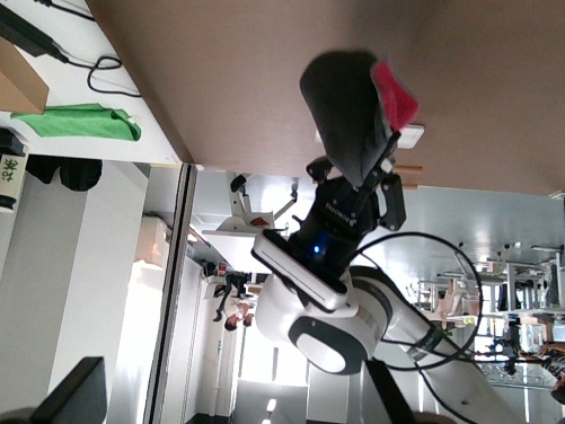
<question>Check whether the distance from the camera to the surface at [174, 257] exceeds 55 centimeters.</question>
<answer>Yes.</answer>
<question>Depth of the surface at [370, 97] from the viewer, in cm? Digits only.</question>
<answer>50.2</answer>
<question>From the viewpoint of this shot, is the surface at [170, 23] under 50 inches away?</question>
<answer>Yes.</answer>
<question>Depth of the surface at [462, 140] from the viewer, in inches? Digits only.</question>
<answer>40.5</answer>
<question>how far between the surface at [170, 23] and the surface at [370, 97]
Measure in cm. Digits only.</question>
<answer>39.2</answer>
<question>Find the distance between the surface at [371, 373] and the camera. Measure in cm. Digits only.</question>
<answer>13.8</answer>
